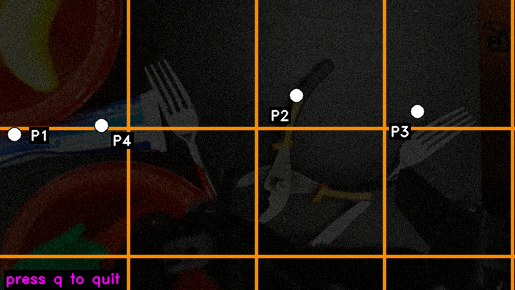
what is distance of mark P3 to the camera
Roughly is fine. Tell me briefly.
Close to 28 cm.
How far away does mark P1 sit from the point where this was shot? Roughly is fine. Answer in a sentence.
Its depth is about 21 cm.
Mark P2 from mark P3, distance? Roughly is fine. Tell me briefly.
12 cm
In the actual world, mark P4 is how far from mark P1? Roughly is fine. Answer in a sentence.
The distance is about 5 cm.
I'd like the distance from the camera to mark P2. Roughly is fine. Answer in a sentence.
I'd say 25 cm.
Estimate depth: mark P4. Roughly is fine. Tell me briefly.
23 cm, roughly.
